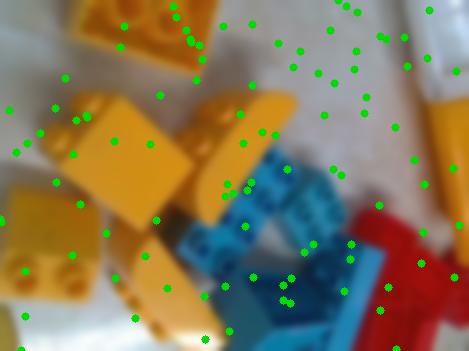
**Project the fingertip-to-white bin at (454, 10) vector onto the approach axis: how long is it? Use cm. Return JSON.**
{"value_cm": 16.8}

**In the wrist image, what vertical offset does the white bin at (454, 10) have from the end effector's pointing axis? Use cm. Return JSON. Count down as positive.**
{"down_cm": -4.2}

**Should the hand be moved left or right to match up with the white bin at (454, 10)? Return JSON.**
{"value": "right"}

